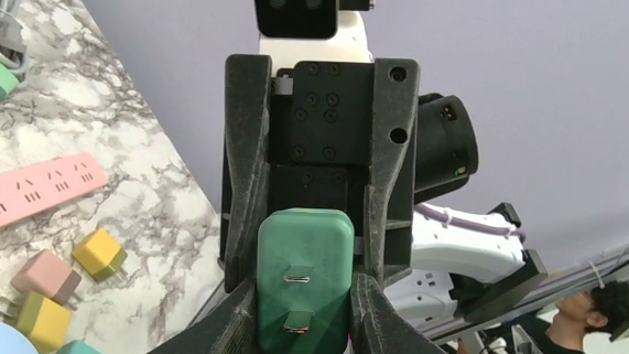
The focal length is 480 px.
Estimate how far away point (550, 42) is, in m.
0.689
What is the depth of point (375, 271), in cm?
17.1
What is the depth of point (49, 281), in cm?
43.9
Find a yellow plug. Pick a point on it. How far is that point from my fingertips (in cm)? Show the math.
Where the fingertips would meet: at (304, 286), depth: about 14.9 cm
Yellow plug: at (98, 254), depth: about 50.8 cm
Ahead = object depth - fingertip depth = 50.8 - 14.9 = 35.9 cm
Right of the fingertips: about -23.8 cm
Down from the fingertips: about 1.1 cm
Distance = sqrt(ahead^2 + right^2 + down^2) = sqrt(35.9^2 + (-23.8)^2 + 1.1^2) = 43.1 cm
